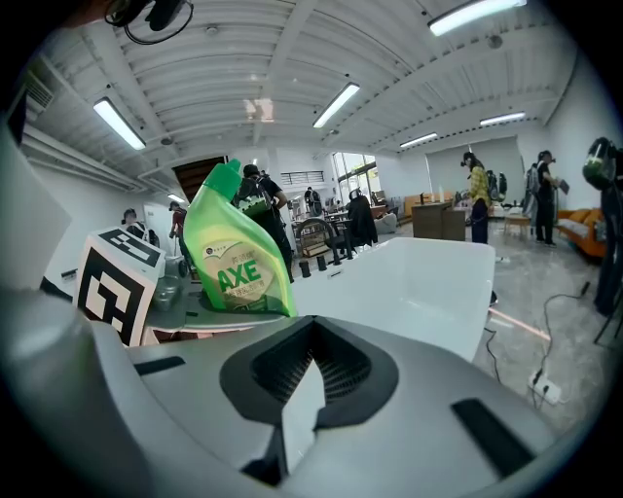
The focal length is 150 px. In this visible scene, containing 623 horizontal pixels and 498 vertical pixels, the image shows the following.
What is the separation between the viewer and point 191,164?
2.611 meters

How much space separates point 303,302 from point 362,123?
3.959 metres

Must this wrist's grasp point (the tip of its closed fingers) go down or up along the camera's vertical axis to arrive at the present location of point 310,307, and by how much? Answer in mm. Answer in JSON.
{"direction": "down", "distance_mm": 263}

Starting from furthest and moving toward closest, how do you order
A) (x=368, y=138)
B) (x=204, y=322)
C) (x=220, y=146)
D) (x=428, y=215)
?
(x=368, y=138) > (x=220, y=146) > (x=428, y=215) > (x=204, y=322)

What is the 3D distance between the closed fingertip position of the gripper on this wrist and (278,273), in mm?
52

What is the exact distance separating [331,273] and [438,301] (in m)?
0.782

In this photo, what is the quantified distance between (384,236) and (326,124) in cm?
299.6

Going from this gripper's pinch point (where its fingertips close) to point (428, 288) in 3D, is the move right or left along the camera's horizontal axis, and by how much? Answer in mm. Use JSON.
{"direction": "right", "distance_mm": 813}

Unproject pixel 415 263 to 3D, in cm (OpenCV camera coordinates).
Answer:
(73.4, 12.8, 93.8)

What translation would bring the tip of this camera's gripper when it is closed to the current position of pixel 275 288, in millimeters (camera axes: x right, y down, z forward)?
(-31, -9, 37)

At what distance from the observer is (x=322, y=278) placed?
75.0cm

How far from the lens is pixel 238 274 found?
0.128 metres

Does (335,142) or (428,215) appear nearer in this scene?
(428,215)

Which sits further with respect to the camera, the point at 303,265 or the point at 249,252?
the point at 303,265

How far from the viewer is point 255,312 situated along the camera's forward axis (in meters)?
0.133

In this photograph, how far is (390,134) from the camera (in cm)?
336.3

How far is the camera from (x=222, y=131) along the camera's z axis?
2.160 meters

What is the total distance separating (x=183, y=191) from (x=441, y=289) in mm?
5137

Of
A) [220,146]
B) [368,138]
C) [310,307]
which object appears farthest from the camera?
[368,138]

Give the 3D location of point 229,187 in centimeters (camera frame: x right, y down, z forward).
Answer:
(-8.1, -5.6, 12.5)

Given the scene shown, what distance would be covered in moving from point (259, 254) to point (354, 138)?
476.1 cm

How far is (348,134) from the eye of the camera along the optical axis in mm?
3324

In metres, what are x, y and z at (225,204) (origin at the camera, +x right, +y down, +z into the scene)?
(-0.082, -0.038, 0.122)

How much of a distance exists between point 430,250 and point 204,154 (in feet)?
12.681

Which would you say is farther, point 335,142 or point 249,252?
point 335,142

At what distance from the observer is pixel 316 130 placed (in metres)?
2.973

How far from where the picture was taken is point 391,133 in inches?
130.24
